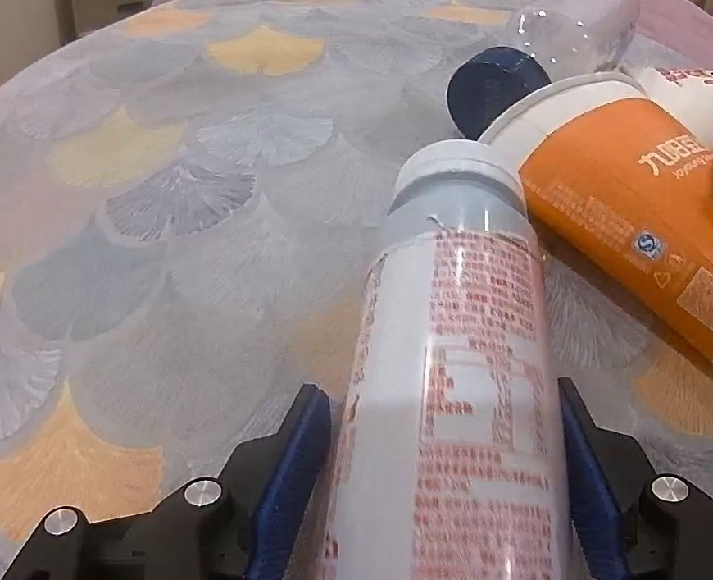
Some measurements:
- Which is at a greater distance from the camera, the spot at pixel (387,38) or the spot at pixel (96,13)? Answer in JSON.
- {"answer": "spot at pixel (96,13)"}
- I need to know which is nearer the camera, the spot at pixel (98,136) or the spot at pixel (416,271). Answer in JSON.
- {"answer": "spot at pixel (416,271)"}
- Depth reading at the spot at pixel (373,80)? In cm, please. No need to be exact. Answer in JSON.
- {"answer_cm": 23}
- what is distance of the spot at pixel (633,280) to the camera
In cm, please. No need to be exact. Answer in JSON.
- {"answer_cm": 14}
- How far are the spot at pixel (416,271) and the spot at pixel (297,420) from each other? In cm, please. No need to be exact. Answer in JSON.
- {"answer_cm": 4}
- Determine whether the spot at pixel (297,420) is located at a distance greater than 14 cm from the camera. Answer in JSON.
- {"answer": false}
